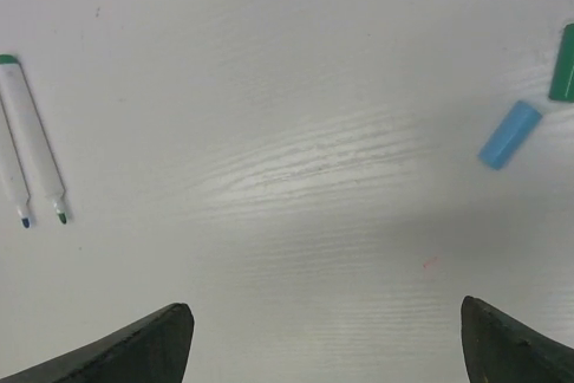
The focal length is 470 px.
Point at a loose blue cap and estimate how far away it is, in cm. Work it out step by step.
Location: (508, 134)
Edge pixels: (487, 166), (532, 105)
Size in the image = √((532 - 487)² + (166 - 105)²) = 76 px
True size ≈ 3.1 cm
Depth = focal length · true size / size in the image = 470 · 3.1 / 76 = 19.2 cm
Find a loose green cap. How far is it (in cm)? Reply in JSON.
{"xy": [573, 62], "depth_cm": 18.8}
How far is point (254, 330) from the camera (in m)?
0.284
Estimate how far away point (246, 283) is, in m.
0.277
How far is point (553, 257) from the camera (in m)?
0.215
